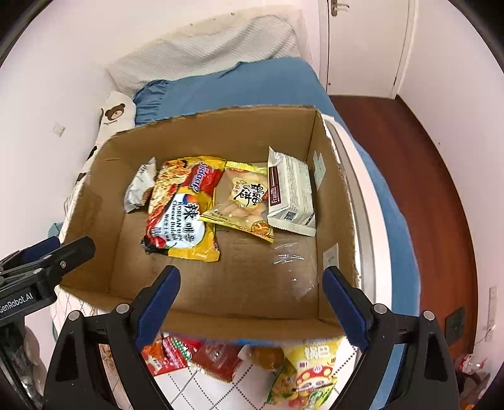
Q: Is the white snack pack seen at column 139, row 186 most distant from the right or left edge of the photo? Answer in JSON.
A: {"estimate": "right"}
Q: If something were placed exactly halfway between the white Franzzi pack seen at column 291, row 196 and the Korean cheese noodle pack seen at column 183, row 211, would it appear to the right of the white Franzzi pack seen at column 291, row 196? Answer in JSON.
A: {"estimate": "no"}
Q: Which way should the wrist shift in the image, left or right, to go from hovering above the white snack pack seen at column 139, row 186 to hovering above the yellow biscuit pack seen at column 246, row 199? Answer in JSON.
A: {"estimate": "right"}
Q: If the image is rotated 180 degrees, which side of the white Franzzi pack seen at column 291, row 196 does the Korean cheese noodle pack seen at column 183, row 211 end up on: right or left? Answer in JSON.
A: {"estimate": "right"}
